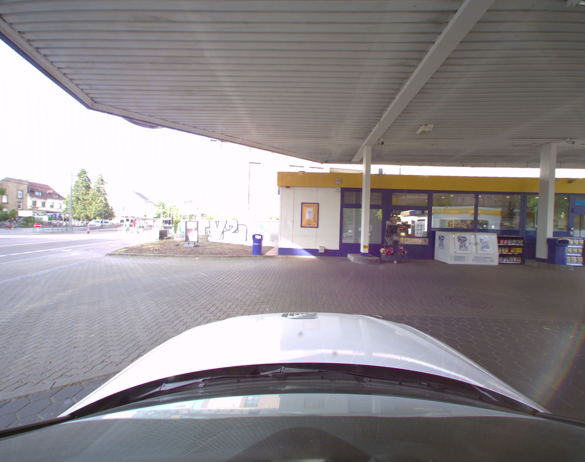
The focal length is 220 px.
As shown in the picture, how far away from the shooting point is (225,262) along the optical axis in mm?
8635

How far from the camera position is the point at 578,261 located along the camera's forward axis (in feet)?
28.0

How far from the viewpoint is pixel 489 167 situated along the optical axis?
10563mm

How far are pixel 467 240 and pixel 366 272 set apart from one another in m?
4.72

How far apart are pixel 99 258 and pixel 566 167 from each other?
22.6 meters

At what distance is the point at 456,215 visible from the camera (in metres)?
13.8

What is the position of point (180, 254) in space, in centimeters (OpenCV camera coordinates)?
(-539, 112, 1017)

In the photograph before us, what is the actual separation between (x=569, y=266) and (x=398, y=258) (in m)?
6.57

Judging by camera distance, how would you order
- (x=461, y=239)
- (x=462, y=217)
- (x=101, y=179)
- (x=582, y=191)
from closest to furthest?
1. (x=461, y=239)
2. (x=582, y=191)
3. (x=462, y=217)
4. (x=101, y=179)

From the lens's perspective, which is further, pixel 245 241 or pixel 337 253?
pixel 245 241

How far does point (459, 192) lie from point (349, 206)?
181 inches

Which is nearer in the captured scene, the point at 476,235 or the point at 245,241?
the point at 476,235

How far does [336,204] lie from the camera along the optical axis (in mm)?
9350

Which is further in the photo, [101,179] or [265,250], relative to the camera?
[101,179]

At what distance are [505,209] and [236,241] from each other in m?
18.2

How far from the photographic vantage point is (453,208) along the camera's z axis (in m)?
14.1

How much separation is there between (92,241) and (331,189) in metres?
22.8

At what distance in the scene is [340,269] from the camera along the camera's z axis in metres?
7.10

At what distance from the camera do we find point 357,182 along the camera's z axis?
361 inches

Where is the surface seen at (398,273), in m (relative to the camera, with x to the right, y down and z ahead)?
(3.09, 1.32, 6.66)

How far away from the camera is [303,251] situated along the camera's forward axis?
9.40 metres

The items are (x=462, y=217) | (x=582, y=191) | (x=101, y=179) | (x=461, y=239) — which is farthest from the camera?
(x=101, y=179)

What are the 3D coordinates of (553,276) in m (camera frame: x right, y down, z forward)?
(7.96, 1.42, 6.79)
